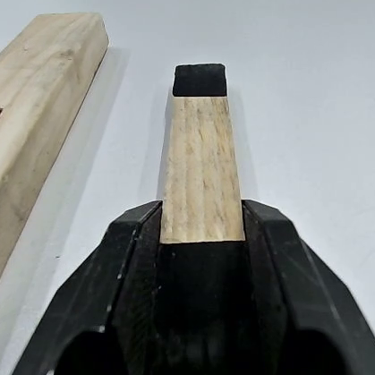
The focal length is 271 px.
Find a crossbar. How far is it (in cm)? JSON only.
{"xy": [200, 166], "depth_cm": 10.7}
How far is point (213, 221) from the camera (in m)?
0.092
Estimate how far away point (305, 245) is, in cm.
6.7
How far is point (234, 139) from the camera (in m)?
0.128
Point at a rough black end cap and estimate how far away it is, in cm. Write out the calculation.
Location: (200, 79)
Opposite edges: (174, 80), (225, 80)
Apparent size = 225 - 174 = 51 px
True size ~ 2.7 cm
Depth = focal length * true size / apparent size = 271 * 2.7 / 51 = 14.3 cm
